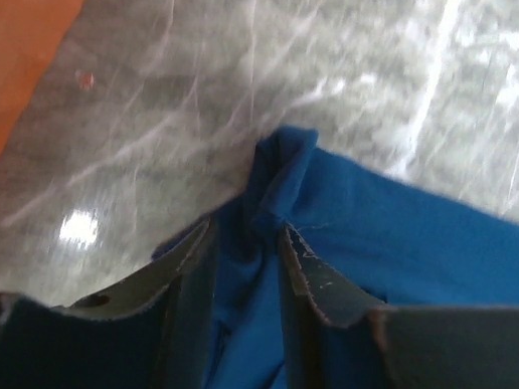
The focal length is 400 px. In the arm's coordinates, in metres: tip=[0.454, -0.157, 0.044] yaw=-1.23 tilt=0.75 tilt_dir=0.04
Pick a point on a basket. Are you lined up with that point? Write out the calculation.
Basket: pixel (3, 60)
Where the gripper would land if lowered straight down: (234, 213)
Gap right in the picture ≈ -0.086 m
Gap up in the picture ≈ 0.061 m
Picture right, in the arm's axes = (cos(yaw), sin(yaw)) = (cos(-1.23), sin(-1.23)) = (0.334, -0.942)
Picture up, in the arm's axes = (-sin(yaw), cos(yaw)) = (0.942, 0.334)
Move = gap right * picture right + gap up * picture up = -0.086 * (0.334, -0.942) + 0.061 * (0.942, 0.334) = (0.029, 0.101) m
Goal = tip + move = (0.454, -0.157) + (0.029, 0.101) = (0.483, -0.056) m
Length of the move = sqrt(0.029^2 + 0.101^2) = 0.105 m
Lined up (within 0.02 m)? 0.105 >= 0.02, so no
